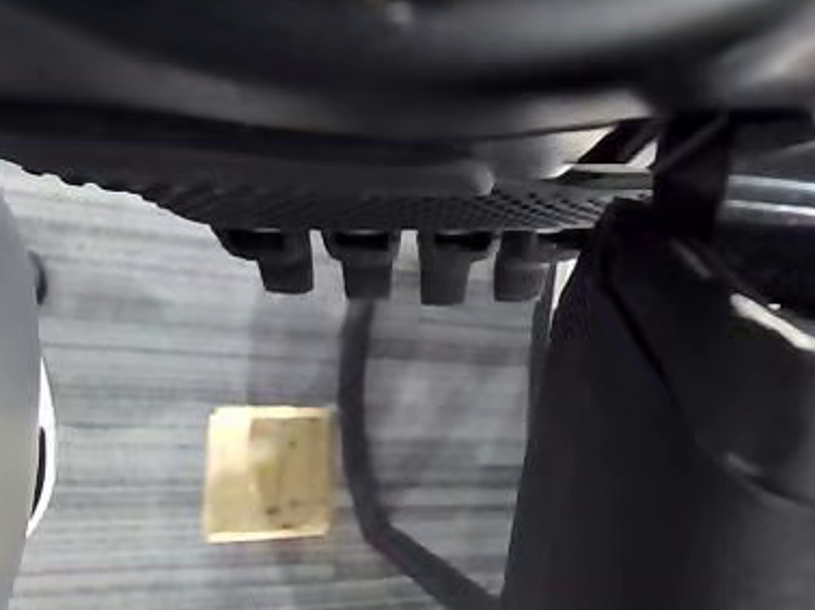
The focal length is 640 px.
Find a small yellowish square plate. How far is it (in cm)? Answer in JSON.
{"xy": [270, 455], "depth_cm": 61.2}
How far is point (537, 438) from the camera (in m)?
0.067
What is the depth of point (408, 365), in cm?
66.2
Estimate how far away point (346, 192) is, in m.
0.069
